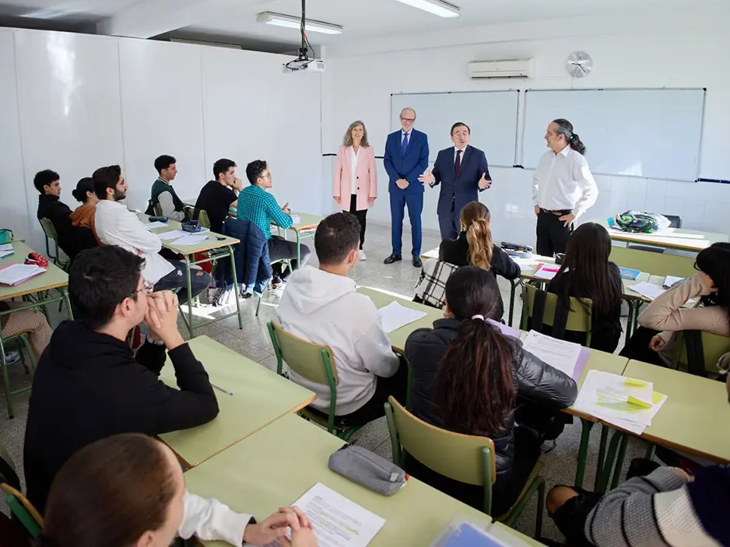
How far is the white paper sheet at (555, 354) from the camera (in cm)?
239.6
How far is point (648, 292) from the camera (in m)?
3.318
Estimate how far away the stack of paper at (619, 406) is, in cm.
201.4
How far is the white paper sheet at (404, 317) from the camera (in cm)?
288.5
